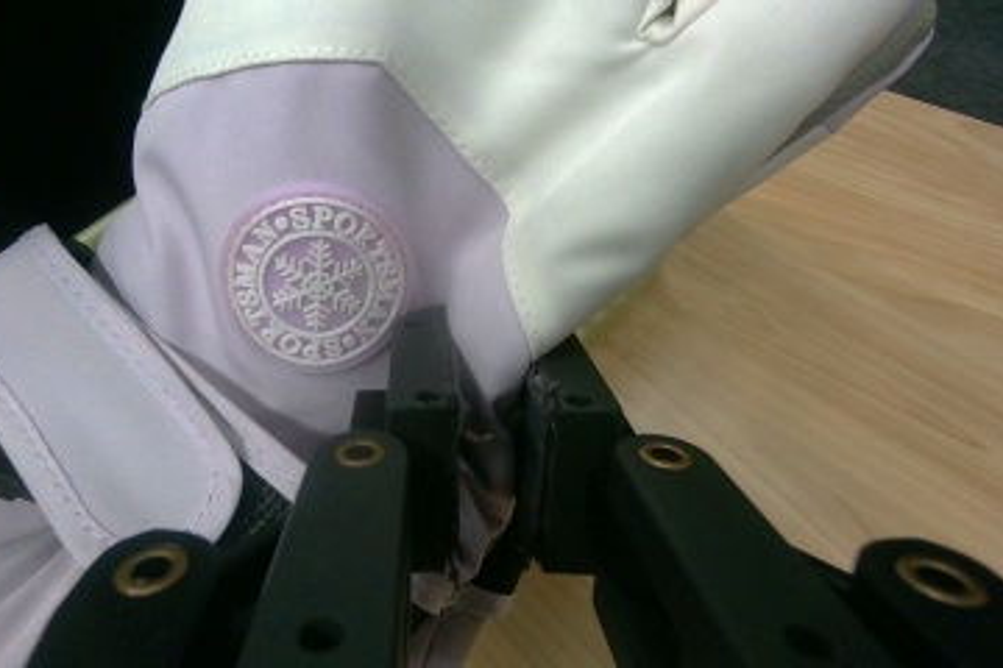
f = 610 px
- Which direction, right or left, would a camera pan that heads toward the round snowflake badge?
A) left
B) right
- A
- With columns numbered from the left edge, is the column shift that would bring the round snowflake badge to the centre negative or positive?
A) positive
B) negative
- A
